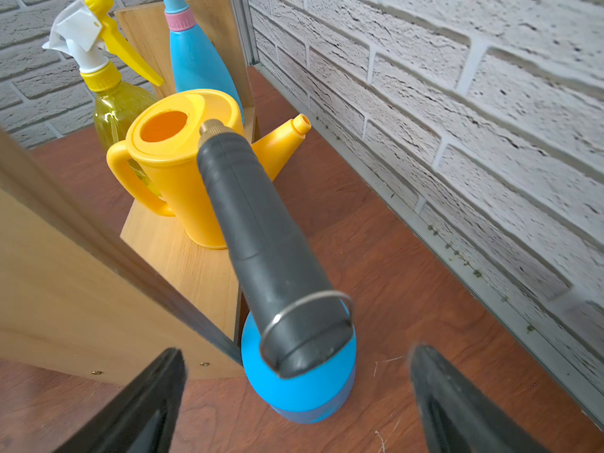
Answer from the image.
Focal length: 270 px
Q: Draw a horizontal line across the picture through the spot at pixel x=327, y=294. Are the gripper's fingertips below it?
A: Yep.
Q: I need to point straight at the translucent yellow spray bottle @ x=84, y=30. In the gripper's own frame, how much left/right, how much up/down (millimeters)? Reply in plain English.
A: To line the gripper up with the translucent yellow spray bottle @ x=84, y=30 in its own frame, it should move 190 mm left and 115 mm up.
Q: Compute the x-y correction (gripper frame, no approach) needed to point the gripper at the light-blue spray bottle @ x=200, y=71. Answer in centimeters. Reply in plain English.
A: The alignment correction needed for the light-blue spray bottle @ x=200, y=71 in the tool frame is 12.9 cm left and 8.3 cm up.
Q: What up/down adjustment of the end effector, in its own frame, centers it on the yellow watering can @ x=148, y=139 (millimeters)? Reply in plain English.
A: The TCP, moving up or down in the end effector's frame to center on the yellow watering can @ x=148, y=139, needs to go 35 mm up.
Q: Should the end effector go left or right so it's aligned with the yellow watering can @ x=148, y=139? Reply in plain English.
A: To grasp the yellow watering can @ x=148, y=139, the jaws have to slide left.
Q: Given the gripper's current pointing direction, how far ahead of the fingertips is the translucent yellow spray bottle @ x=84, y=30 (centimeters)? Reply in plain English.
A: The axial distance from the jaws to the translucent yellow spray bottle @ x=84, y=30 is 21.0 cm.
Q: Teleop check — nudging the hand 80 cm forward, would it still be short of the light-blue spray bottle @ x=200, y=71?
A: nope
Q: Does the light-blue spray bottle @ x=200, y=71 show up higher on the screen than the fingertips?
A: Yep.
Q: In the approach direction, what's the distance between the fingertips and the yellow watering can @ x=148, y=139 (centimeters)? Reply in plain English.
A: The approach-axis offset between the TCP and the yellow watering can @ x=148, y=139 is 17.1 cm.
